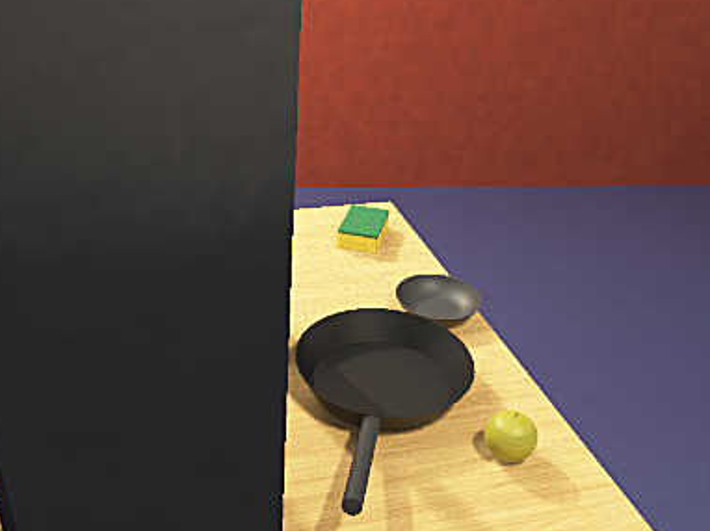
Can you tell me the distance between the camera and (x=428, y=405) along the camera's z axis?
3.242 ft

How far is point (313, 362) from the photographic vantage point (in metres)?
1.035

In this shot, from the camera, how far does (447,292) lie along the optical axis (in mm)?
1224

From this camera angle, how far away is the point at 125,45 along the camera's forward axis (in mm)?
398

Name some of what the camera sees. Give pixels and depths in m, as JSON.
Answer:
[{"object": "bowl", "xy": [437, 297], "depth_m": 1.220}, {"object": "sponge", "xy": [363, 229], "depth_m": 1.338}, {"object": "pan", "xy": [381, 377], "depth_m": 1.031}]

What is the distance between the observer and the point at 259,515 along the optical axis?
0.633 meters

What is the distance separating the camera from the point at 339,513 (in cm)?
82.1

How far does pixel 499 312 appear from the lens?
9.427 ft
